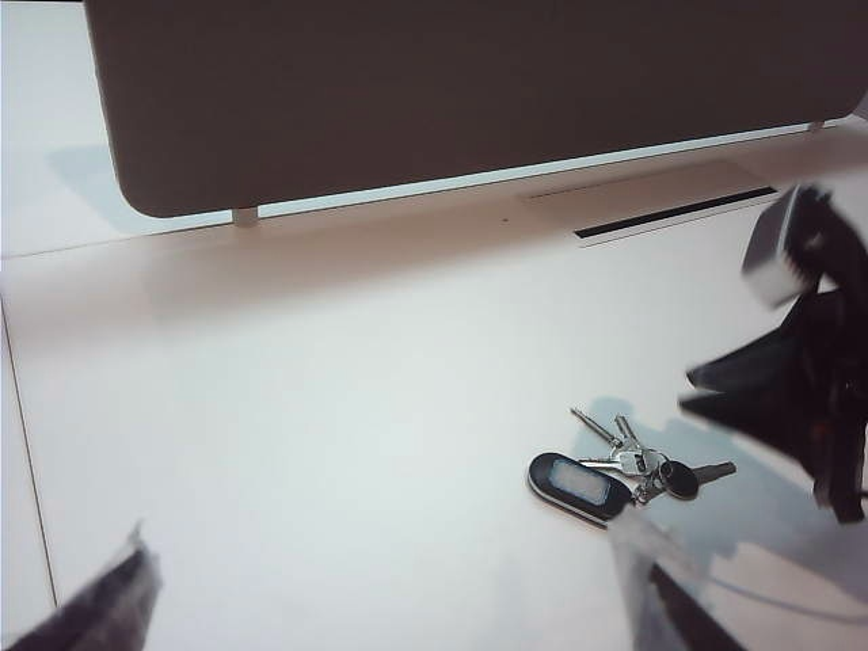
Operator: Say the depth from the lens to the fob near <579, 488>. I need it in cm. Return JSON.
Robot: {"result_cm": 39.0}
